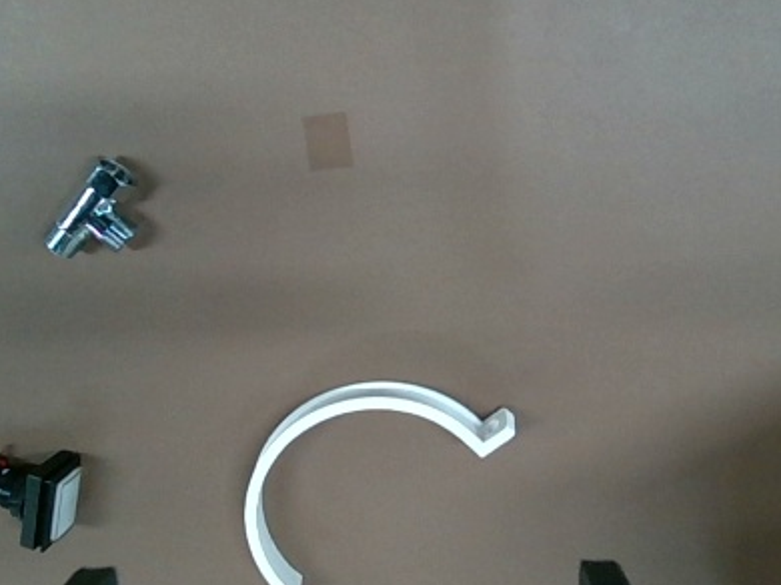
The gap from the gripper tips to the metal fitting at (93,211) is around 31 centimeters.
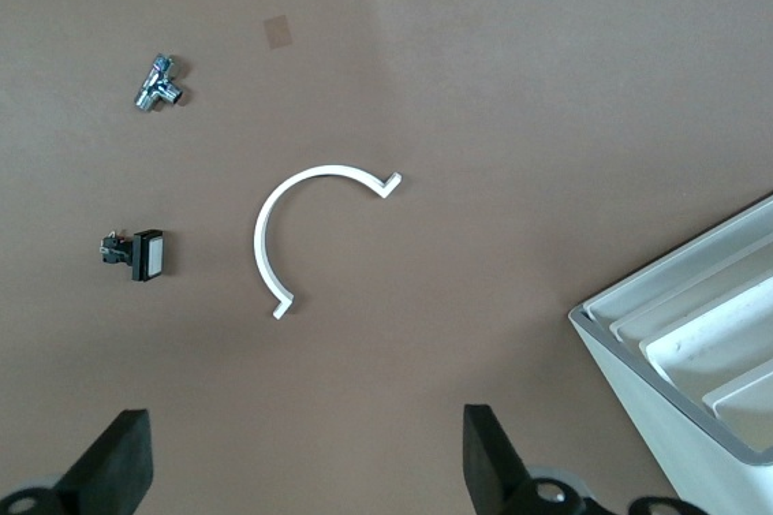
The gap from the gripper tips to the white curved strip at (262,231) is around 40 centimeters.
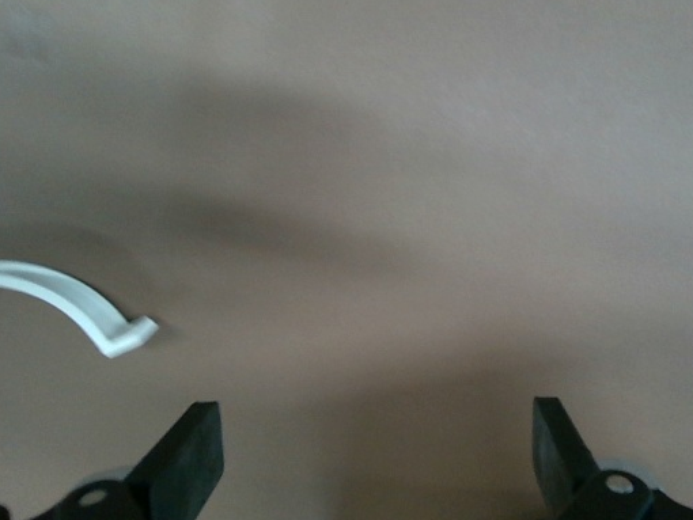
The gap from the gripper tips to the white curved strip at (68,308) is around 26 centimeters.
